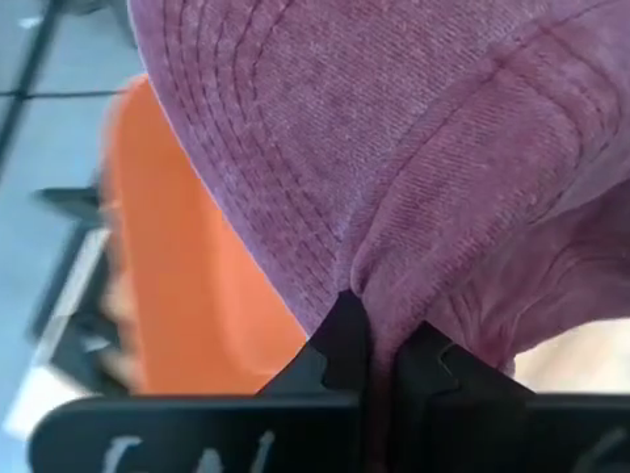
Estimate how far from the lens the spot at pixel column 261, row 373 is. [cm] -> about 40.1 centimeters
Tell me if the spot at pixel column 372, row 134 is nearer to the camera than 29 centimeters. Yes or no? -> yes
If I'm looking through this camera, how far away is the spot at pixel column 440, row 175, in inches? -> about 3.7 inches
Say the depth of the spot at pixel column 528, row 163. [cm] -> about 8.9 centimeters
